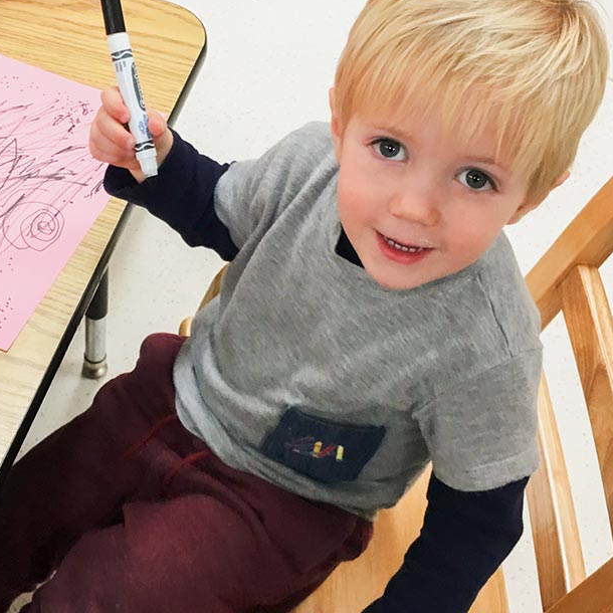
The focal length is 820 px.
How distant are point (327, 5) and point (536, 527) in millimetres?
1552

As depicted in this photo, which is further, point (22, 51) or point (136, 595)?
point (22, 51)

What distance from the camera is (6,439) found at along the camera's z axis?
541 mm

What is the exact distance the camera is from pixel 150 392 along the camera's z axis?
79 cm

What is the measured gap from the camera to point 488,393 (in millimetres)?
605

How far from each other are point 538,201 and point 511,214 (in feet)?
0.11

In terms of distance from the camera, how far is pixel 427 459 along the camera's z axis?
0.72 m

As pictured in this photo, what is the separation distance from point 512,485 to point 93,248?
1.23 feet

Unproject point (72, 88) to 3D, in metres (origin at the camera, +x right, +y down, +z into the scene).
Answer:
(-0.21, -0.20, 0.76)

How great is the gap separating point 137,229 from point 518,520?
42.0 inches

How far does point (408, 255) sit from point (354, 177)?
66mm

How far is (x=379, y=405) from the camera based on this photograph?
2.15 feet

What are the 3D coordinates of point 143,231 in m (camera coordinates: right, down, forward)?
(-0.30, -0.14, 1.54)

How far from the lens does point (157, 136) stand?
0.68 meters

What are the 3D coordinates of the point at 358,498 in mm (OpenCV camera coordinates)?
(46, 170, 726)

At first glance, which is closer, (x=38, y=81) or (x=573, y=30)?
(x=573, y=30)

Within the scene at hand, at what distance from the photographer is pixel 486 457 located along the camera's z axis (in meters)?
0.61

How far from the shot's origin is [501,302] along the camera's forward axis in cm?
62

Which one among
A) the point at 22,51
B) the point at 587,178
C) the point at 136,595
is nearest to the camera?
the point at 136,595

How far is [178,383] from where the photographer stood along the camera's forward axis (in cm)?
77

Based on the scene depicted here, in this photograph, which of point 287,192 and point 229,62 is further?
point 229,62

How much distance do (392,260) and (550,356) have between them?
1.02 meters

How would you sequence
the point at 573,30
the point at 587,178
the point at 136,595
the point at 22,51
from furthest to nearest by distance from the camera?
the point at 587,178, the point at 22,51, the point at 136,595, the point at 573,30
